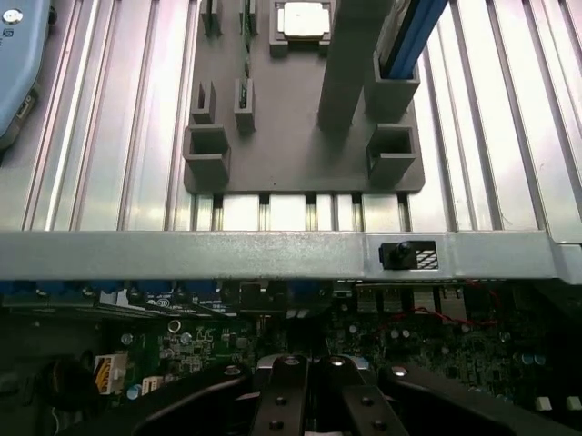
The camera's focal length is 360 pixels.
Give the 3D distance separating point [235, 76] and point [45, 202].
About 20.1 centimetres, straight-line.
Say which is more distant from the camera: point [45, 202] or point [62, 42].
Point [62, 42] is deeper.
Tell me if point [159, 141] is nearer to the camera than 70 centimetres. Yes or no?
yes
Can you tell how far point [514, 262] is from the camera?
12.0 centimetres from the camera.
